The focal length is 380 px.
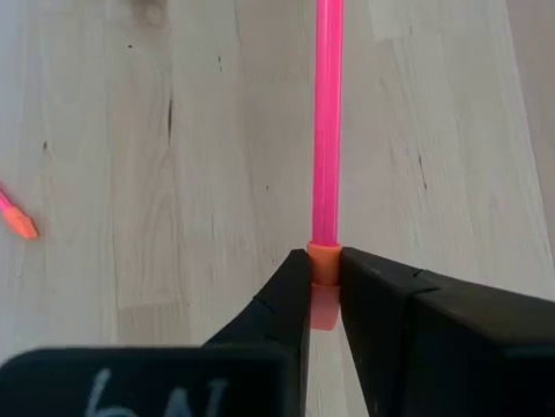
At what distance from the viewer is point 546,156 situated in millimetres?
239

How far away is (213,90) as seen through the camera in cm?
25.7

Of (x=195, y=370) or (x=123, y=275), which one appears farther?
(x=123, y=275)

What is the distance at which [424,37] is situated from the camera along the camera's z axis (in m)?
0.253

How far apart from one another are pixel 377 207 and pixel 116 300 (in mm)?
182

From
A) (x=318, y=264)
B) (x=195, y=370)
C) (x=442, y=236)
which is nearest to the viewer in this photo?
(x=195, y=370)

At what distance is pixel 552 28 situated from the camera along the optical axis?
24.8 cm

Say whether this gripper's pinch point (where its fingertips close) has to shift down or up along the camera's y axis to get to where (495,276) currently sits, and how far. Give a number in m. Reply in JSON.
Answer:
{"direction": "down", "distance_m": 0.026}

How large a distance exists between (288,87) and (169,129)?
87mm

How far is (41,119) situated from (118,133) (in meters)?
0.057

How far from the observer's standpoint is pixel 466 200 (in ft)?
0.785

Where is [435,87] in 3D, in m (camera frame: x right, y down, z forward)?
(0.108, -0.083, 0.249)

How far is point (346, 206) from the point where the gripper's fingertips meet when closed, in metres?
0.139

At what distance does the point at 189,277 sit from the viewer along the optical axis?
0.244 meters

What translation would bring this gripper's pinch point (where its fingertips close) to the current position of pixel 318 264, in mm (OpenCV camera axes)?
(-3, -2, -9)

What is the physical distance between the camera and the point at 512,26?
250 millimetres

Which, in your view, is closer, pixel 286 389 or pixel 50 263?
pixel 286 389

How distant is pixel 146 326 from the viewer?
0.796 feet

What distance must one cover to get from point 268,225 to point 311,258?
14.5 cm

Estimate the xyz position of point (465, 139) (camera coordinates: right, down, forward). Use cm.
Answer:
(12.6, -4.6, 24.4)

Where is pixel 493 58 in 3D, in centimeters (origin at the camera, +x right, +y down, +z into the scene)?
(14.9, -10.4, 24.9)

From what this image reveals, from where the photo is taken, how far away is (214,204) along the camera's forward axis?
24.9 cm

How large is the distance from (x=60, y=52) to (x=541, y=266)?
360 millimetres

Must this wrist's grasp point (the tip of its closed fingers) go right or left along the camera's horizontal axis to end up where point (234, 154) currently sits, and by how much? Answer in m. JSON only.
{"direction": "left", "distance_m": 0.043}

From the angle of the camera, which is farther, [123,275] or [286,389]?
[123,275]

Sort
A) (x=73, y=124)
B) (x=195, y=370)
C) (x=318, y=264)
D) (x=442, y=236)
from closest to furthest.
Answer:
(x=195, y=370) → (x=318, y=264) → (x=442, y=236) → (x=73, y=124)

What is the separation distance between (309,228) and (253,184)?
4.7 centimetres
